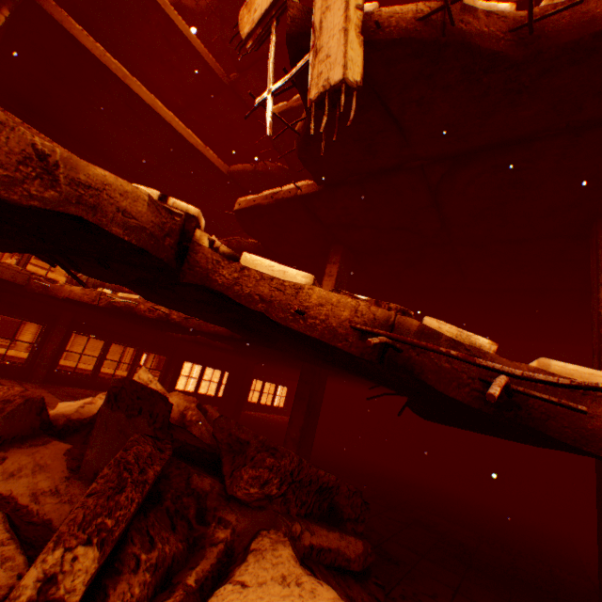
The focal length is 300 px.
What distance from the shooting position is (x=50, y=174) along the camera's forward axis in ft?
3.70

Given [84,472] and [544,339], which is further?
[544,339]

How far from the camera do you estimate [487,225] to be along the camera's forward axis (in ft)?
19.0

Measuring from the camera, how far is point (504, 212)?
5.28m

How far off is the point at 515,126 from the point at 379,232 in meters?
3.26

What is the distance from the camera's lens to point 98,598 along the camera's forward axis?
1.66 meters

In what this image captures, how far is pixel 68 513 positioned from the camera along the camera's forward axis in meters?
2.30

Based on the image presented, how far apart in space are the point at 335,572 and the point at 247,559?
100cm

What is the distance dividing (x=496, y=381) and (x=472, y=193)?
489 centimetres

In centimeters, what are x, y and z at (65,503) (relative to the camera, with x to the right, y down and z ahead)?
(-186, 160, 237)

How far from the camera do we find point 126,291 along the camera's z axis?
7242 millimetres

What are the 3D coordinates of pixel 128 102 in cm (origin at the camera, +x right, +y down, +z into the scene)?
(-510, -588, 890)

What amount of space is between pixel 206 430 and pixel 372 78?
489 centimetres

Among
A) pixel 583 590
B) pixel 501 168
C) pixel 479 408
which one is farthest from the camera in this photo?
pixel 583 590

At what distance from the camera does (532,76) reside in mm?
2941

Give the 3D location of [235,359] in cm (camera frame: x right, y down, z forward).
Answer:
(-267, 240, 1227)

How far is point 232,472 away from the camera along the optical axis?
2.54 meters

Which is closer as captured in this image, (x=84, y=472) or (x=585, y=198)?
(x=84, y=472)

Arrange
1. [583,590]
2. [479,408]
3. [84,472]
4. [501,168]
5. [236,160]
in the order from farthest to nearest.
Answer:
[236,160] → [583,590] → [501,168] → [84,472] → [479,408]

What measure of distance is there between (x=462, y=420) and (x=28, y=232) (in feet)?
12.9

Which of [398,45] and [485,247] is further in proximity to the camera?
[485,247]

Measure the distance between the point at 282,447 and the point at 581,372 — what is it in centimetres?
214

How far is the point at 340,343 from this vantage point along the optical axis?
5.96 feet
